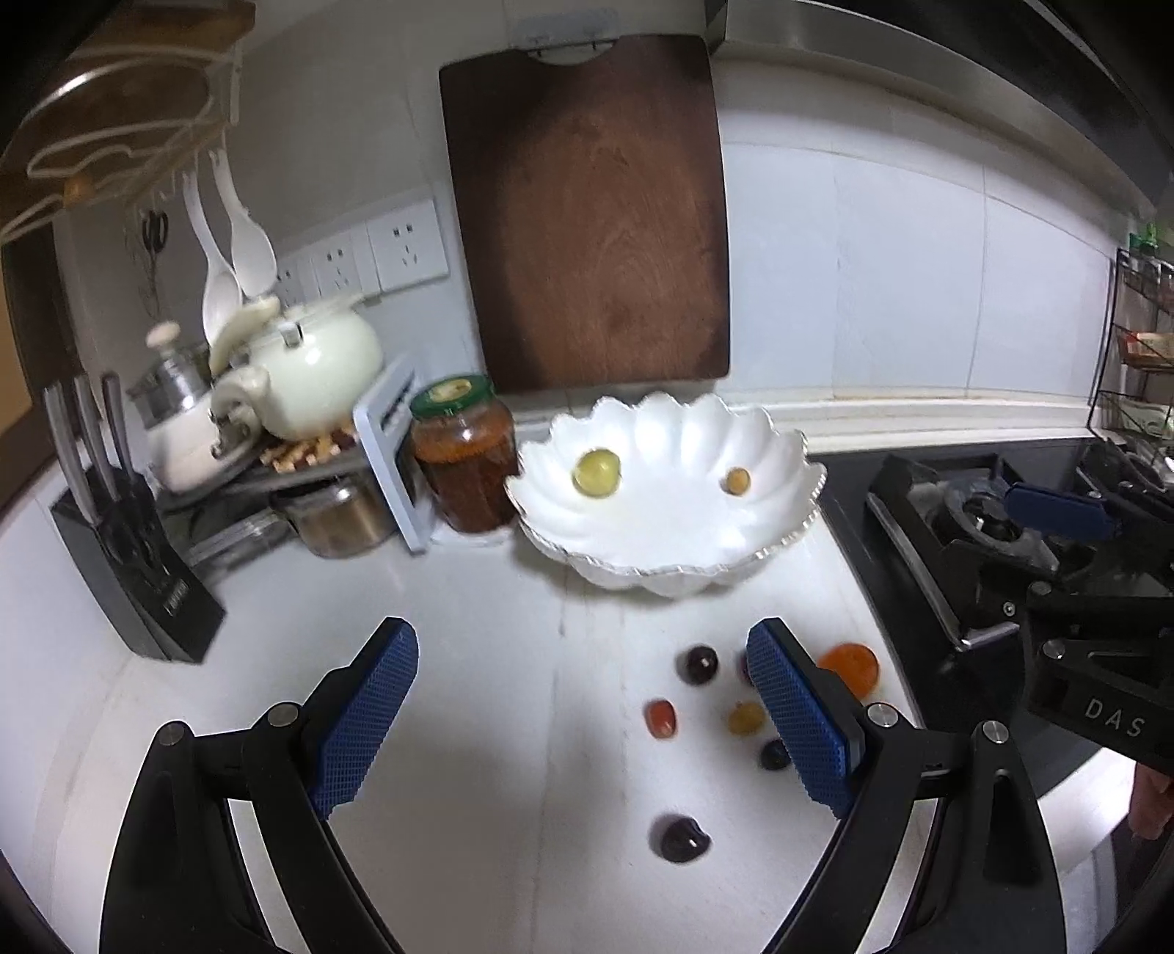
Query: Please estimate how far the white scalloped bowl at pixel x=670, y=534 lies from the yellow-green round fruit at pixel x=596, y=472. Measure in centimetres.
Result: They're about 9.5 cm apart.
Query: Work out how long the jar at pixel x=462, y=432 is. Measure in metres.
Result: Best guess, 0.156 m.
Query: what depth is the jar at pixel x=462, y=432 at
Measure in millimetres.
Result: Around 389 mm.
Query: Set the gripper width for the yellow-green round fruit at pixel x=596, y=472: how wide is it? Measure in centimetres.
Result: Close to 4.7 cm.
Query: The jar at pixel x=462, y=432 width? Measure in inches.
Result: I'd say 3.6 in.
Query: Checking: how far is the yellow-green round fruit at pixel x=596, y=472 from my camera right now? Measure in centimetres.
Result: The depth is 44.1 cm.
